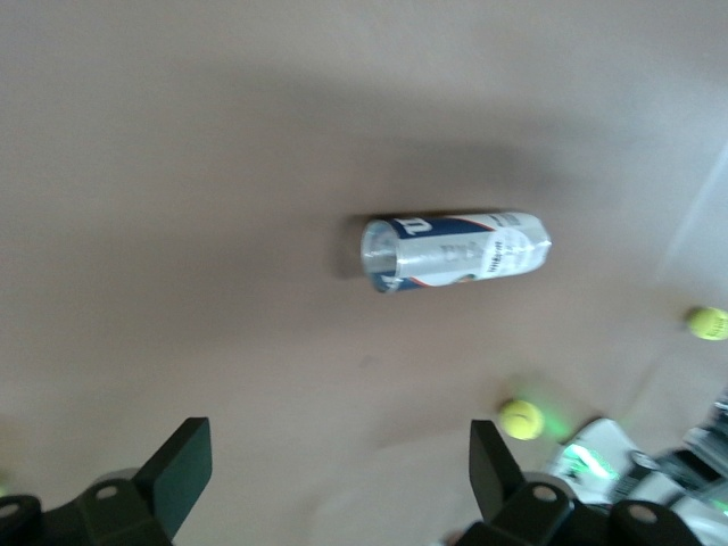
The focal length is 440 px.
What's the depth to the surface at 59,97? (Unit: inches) 11.9 inches.
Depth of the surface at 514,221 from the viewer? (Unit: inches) 19.6 inches.
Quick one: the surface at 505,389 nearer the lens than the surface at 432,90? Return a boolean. False
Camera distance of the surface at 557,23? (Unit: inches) 17.8 inches.
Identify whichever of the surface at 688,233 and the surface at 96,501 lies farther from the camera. The surface at 688,233.
